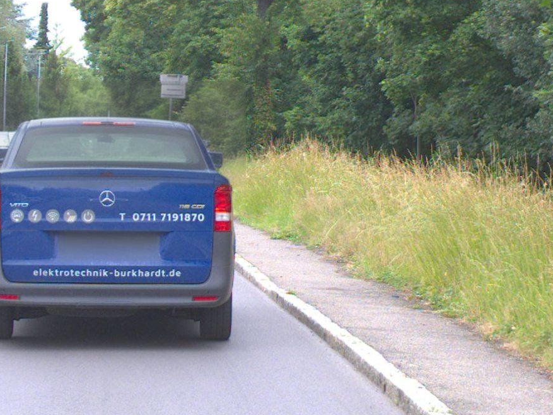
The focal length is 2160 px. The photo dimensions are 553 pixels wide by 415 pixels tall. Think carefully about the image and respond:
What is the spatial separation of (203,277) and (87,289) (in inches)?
31.4

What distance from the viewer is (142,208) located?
1478 cm

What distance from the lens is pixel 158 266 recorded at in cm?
1482

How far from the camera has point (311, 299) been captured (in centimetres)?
2161

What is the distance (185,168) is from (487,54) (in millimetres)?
36179

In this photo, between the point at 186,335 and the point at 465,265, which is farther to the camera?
the point at 465,265

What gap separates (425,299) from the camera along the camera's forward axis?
71.2 ft

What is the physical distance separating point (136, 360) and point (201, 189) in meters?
1.82

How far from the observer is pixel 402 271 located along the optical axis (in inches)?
937

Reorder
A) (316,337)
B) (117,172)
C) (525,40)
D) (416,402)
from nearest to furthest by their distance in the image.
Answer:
1. (416,402)
2. (117,172)
3. (316,337)
4. (525,40)

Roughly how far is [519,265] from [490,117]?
131ft

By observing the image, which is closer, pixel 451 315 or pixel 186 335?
pixel 186 335

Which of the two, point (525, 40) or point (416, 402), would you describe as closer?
point (416, 402)

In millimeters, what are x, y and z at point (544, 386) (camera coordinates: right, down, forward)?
(1735, 1150, 14074)

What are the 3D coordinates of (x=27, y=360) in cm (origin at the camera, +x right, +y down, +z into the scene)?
(-179, 109, 1552)

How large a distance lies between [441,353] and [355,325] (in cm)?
224

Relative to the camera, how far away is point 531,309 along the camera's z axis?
16156 millimetres

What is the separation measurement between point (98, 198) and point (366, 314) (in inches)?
227

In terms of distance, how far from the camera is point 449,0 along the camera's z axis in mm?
50310

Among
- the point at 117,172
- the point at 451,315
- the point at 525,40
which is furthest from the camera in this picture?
the point at 525,40

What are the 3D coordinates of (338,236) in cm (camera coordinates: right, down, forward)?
(86, 41, 2995)

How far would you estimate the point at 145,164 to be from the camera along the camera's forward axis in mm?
14901

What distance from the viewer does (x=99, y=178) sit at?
1474cm
